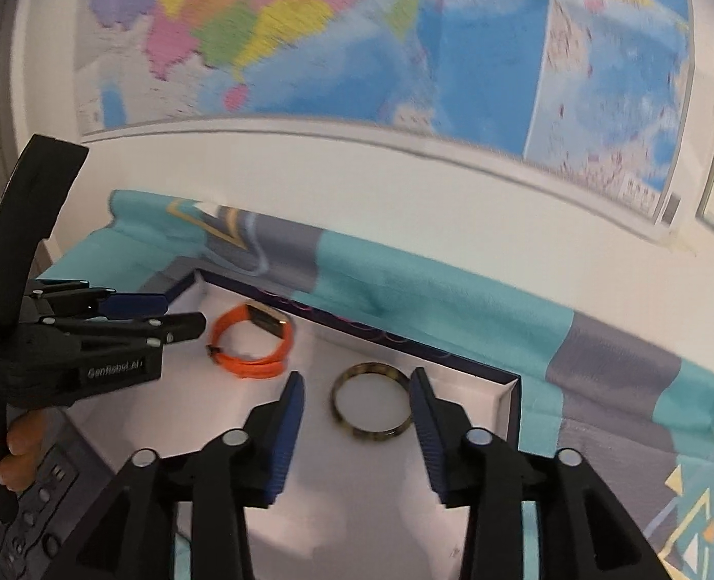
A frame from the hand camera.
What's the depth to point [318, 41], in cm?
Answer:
Somewhere near 20.6 centimeters.
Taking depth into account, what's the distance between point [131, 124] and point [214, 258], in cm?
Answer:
Just about 27.5 centimeters.
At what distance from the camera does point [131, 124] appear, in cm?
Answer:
The camera is 33.8 centimeters from point [131, 124].
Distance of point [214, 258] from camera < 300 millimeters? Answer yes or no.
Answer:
no
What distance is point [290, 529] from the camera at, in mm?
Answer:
It's 140 millimeters away.
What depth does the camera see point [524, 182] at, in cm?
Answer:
Somewhere near 21.3 centimeters.
